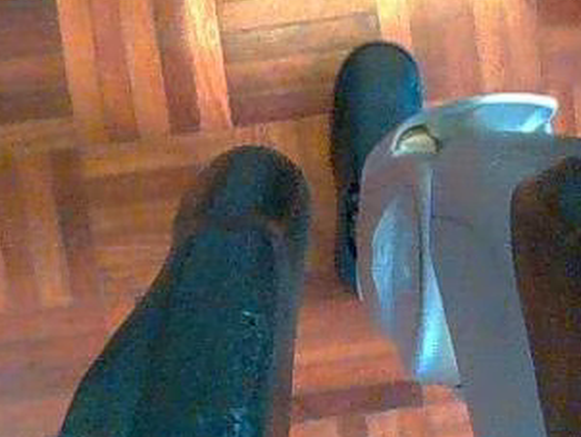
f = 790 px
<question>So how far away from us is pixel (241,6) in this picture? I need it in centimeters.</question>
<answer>62.0 cm.</answer>
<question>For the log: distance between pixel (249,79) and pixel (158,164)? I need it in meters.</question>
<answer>0.101 m.</answer>
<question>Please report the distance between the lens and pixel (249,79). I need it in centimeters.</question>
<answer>63.2 cm.</answer>
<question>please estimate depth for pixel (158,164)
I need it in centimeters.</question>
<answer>64.9 cm.</answer>
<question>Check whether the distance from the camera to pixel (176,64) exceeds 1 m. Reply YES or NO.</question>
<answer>NO.</answer>
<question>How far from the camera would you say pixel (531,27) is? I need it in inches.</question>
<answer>24.2 in.</answer>
